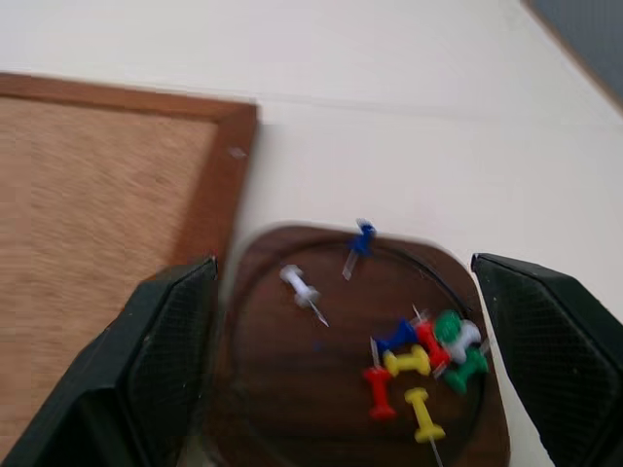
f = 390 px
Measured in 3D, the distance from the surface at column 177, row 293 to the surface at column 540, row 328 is 71 mm.
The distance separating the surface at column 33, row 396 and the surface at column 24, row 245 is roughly 55 mm.
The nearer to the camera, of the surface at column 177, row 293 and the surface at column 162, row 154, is the surface at column 177, row 293.
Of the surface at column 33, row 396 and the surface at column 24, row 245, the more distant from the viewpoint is the surface at column 24, row 245.
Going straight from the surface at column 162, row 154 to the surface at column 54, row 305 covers 77 mm.
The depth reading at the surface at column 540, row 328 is 74 mm.
